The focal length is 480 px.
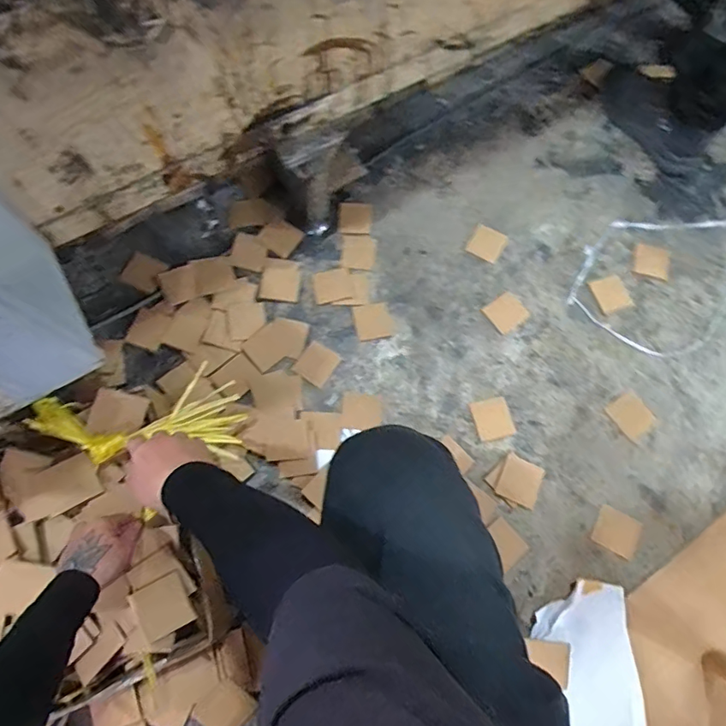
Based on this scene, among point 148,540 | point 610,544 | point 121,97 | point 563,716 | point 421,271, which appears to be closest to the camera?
point 563,716

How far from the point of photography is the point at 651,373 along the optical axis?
86.9cm

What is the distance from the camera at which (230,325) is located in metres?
0.866

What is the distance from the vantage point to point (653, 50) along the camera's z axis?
3.472 feet

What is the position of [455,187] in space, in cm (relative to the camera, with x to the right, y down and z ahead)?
(19.5, -36.9, 101.2)

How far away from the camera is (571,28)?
1.100 m

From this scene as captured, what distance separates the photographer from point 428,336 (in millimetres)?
888

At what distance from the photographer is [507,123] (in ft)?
3.417

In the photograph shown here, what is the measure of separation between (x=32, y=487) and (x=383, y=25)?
0.798 meters

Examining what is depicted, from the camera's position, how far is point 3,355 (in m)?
0.501

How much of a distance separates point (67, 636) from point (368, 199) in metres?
0.841

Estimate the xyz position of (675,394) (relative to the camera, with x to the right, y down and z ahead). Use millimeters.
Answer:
(560, 56, 863)

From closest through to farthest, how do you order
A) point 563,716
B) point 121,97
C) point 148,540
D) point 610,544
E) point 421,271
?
point 563,716 → point 121,97 → point 148,540 → point 610,544 → point 421,271

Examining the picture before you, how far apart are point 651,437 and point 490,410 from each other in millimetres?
285

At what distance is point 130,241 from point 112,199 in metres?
0.267

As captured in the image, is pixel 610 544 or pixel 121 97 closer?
pixel 121 97

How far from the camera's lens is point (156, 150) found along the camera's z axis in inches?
24.62

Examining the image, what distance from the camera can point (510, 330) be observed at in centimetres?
89.0

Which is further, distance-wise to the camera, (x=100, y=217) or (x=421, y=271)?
(x=421, y=271)

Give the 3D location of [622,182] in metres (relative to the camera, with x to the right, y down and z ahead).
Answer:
(0.537, -0.372, 0.998)

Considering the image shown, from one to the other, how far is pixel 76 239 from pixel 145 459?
1.214 ft

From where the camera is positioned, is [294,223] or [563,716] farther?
[294,223]

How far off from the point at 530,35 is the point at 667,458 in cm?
79.3
